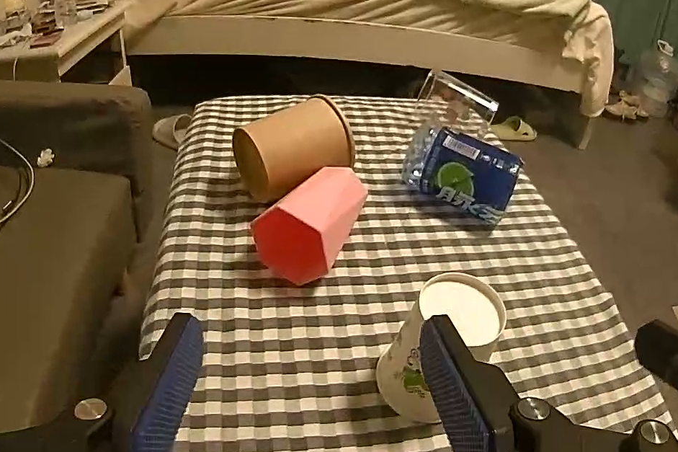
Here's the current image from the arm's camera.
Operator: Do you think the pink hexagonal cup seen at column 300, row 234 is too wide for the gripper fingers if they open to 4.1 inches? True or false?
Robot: false
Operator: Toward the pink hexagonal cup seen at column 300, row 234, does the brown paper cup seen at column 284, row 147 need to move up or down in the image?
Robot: down
